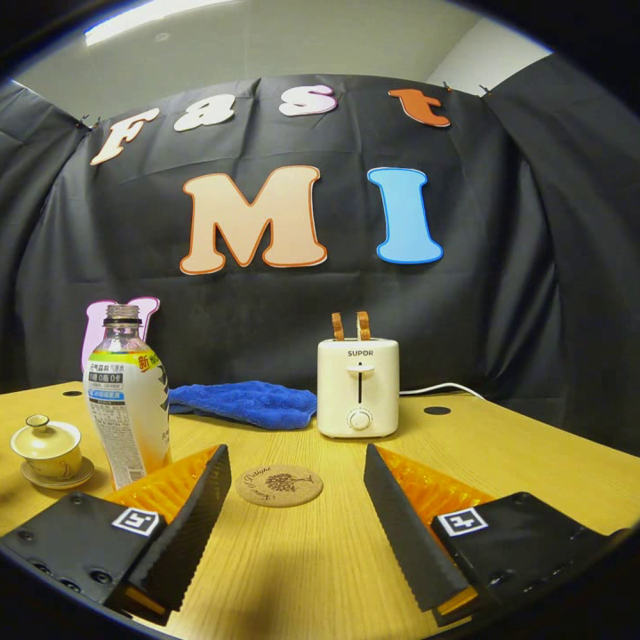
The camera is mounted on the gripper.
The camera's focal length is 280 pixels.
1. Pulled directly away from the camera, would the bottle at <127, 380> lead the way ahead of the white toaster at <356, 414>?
No.
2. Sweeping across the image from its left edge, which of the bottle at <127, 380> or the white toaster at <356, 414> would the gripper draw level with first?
The bottle.
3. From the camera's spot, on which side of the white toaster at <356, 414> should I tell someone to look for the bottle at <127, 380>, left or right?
Left.
